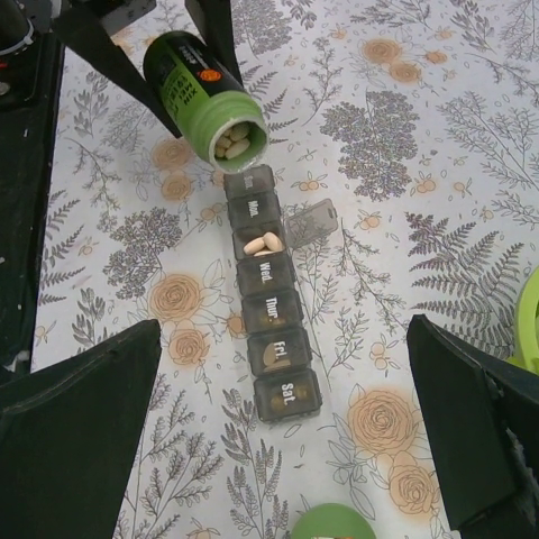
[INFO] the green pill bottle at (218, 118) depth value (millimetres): 253
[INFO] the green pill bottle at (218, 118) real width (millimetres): 46
